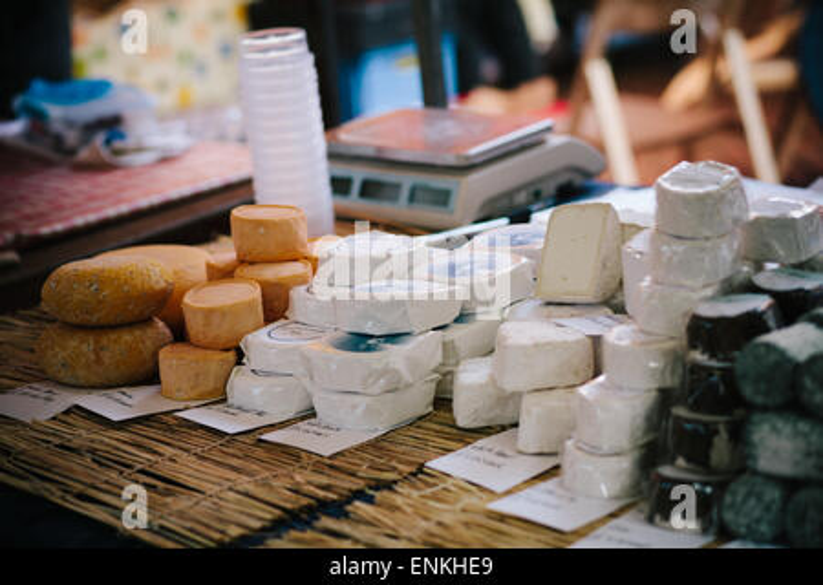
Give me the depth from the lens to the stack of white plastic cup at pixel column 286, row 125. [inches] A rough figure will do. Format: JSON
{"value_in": 64}
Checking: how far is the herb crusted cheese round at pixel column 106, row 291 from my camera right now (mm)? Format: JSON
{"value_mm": 1423}
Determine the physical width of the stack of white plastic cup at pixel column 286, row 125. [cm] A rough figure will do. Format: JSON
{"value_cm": 8}
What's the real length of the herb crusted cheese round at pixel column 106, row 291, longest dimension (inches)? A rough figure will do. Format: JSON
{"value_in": 5}
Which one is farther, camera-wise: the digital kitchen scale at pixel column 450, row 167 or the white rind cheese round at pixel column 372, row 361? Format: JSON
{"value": "digital kitchen scale"}
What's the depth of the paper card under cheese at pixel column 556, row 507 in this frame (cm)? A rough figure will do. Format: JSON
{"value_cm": 119}
